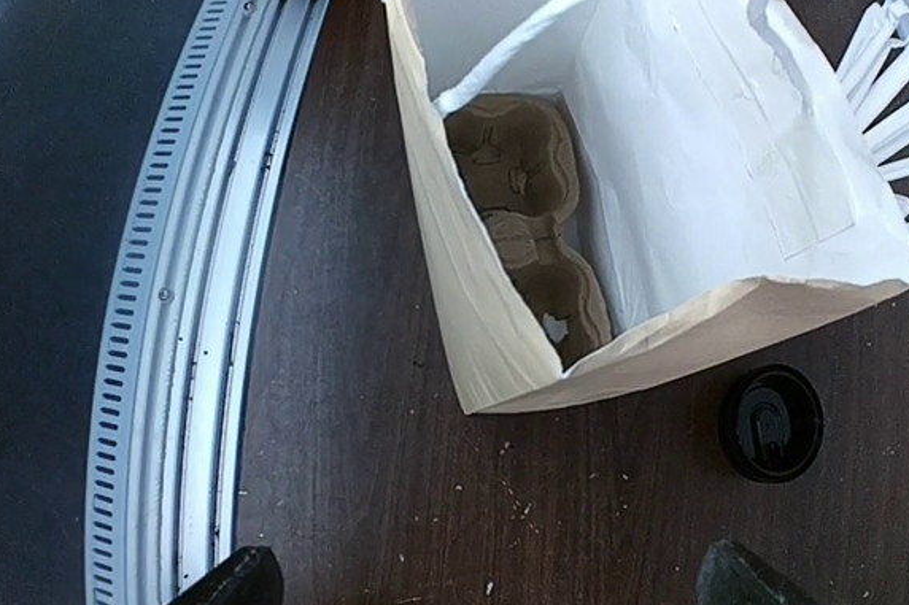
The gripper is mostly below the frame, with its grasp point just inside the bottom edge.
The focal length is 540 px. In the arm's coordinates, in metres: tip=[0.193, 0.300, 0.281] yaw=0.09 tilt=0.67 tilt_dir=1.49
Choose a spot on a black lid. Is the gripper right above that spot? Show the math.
Black lid: at (771, 413)
Where the gripper would land: (438, 476)
Offset right in the picture ~ 0.254 m
Offset up in the picture ~ 0.030 m
Picture right, in the arm's axes = (cos(yaw), sin(yaw)) = (cos(0.09), sin(0.09)) = (0.996, 0.090)
Picture up, in the arm's axes = (-sin(yaw), cos(yaw)) = (-0.090, 0.996)
Move = offset right * picture right + offset up * picture up = 0.254 * (0.996, 0.090) + 0.030 * (-0.090, 0.996) = (0.250, 0.053) m
Target = tip + move = (0.193, 0.300) + (0.250, 0.053) = (0.443, 0.353) m
Distance to move = sqrt(0.250**2 + 0.053**2) = 0.256 m
Lined up (within 0.02 m)? 0.256 >= 0.02, so no
